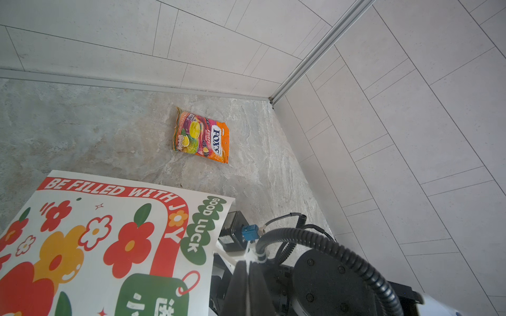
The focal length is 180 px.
> Estimate how far from the lens the orange packet at <201, 135> is.
1. 74.9 centimetres
2. 50.1 centimetres
3. 112.0 centimetres
4. 167.4 centimetres
2
> Judging by the image, how wide do you think the orange packet at <201, 135> is?
1. 68.0 centimetres
2. 15.9 centimetres
3. 32.9 centimetres
4. 7.7 centimetres
2
